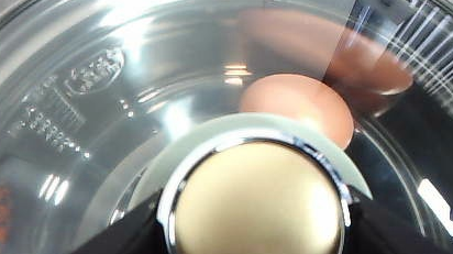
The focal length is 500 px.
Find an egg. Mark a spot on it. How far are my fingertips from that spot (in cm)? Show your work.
Where the fingertips would meet: pixel (255, 204), depth: about 13.3 cm
Egg: pixel (299, 109), depth: about 20.8 cm
Ahead = object depth - fingertip depth = 20.8 - 13.3 = 7.5 cm
Right of the fingertips: about 1.8 cm
Down from the fingertips: about -2.5 cm
Straight-line distance = sqrt(ahead^2 + right^2 + down^2) = sqrt(7.5^2 + 1.8^2 + (-2.5)^2) = 8.1 cm
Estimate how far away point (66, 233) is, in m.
0.202
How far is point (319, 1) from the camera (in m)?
0.210
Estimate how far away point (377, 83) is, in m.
0.215
